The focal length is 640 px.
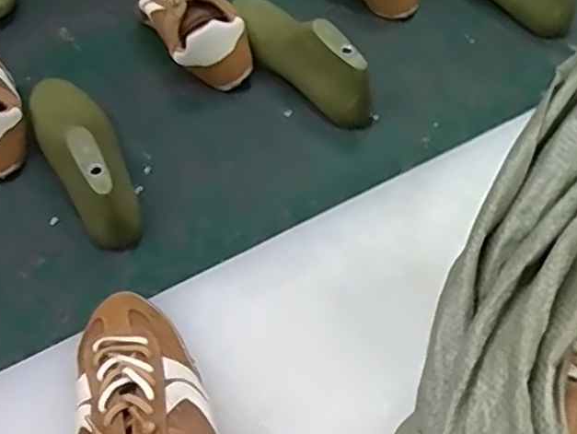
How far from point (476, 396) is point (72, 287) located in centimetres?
42.5

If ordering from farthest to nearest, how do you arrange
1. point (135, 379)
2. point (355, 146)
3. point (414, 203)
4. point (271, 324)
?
point (355, 146)
point (414, 203)
point (271, 324)
point (135, 379)

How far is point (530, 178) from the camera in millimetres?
412

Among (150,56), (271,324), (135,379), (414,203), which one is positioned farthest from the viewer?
(150,56)

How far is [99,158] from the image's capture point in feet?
2.01

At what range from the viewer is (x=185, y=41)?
30.48 inches

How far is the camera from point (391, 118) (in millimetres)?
780

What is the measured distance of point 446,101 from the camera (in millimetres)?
799

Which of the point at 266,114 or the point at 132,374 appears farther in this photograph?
the point at 266,114

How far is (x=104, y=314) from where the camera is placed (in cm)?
52.0

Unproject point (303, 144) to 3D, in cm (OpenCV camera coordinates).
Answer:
(1.7, -8.5, 75.3)

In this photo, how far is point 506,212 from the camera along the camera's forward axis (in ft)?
1.34

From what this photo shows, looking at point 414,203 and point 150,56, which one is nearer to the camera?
point 414,203

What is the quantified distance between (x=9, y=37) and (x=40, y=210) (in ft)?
1.05

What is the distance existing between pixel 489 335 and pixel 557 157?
0.424 feet

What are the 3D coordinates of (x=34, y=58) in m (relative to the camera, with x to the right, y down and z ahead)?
(-0.334, -0.209, 0.826)

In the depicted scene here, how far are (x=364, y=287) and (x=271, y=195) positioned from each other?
0.17 meters

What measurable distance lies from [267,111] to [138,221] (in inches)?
9.16

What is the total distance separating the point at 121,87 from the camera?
32.42 inches

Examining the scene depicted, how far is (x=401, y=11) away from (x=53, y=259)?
1.857 ft

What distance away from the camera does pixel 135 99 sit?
0.80 metres

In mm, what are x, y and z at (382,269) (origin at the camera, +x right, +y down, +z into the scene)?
(85, 48, 598)

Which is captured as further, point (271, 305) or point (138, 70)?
point (138, 70)
